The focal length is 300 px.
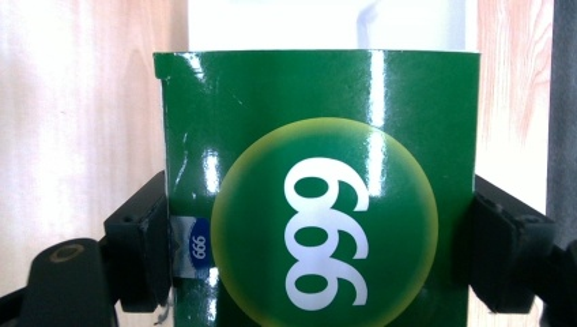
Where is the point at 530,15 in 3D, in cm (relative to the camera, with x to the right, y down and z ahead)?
(28.7, -17.5, 34.8)

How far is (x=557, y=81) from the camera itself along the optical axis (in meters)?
1.11

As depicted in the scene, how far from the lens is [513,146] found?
35.2cm

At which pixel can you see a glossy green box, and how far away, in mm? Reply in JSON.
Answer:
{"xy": [320, 184], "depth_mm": 61}

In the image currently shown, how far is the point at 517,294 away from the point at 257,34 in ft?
0.95

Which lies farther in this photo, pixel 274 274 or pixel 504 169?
pixel 504 169

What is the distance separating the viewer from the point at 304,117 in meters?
0.06

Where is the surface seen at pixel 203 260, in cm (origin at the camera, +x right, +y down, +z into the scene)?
(-1.9, 2.2, 6.6)

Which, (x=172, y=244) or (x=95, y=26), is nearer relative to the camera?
(x=172, y=244)

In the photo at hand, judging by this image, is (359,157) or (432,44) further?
(432,44)

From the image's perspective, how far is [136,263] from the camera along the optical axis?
63 millimetres

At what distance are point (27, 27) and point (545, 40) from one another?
1.791 ft

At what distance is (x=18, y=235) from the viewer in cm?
26.4

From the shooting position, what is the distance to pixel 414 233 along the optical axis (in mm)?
64

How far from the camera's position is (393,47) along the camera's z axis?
0.32m

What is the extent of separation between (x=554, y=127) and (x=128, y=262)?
4.894ft

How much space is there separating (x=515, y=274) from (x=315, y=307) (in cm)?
4.2

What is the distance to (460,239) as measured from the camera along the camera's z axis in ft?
0.22
